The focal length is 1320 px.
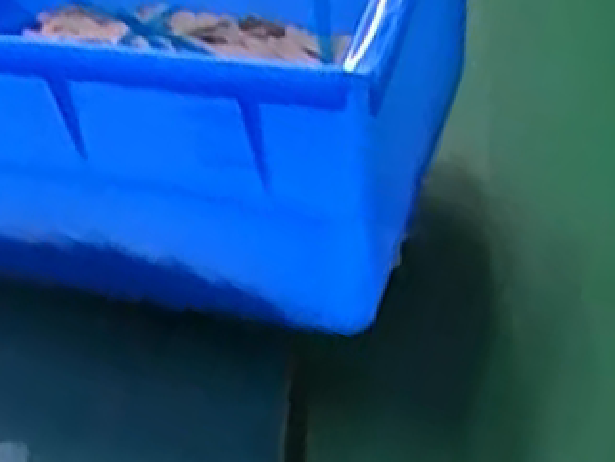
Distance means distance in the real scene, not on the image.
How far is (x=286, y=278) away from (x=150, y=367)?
38 mm

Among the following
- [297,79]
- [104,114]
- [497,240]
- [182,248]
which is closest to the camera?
[297,79]

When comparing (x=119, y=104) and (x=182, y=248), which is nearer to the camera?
(x=119, y=104)

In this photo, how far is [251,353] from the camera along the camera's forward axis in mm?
274

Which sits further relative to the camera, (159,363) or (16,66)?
(159,363)

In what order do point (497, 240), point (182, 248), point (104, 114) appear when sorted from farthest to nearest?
point (497, 240), point (182, 248), point (104, 114)

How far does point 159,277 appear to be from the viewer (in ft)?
0.898

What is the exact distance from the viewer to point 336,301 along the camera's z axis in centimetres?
26.4

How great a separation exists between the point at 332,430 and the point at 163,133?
74 millimetres

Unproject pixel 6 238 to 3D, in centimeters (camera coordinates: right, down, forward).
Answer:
(-6.4, 0.2, 27.8)

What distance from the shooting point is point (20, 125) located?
25.0cm

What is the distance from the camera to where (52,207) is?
26.6 centimetres

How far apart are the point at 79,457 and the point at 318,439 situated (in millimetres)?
49

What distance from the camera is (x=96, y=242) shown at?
0.271 metres

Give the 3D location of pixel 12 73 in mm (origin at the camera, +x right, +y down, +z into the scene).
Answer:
(-54, -29, 238)

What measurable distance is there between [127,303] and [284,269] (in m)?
0.042

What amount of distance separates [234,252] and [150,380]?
0.117 feet

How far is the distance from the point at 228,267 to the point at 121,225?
0.023 meters

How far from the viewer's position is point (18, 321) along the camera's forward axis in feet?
0.948

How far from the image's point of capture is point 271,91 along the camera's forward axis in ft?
0.725

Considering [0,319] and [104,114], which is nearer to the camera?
[104,114]

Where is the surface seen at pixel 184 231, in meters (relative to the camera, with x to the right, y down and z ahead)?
(-0.024, 0.000, 0.260)

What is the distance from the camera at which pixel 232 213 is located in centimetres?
25.2
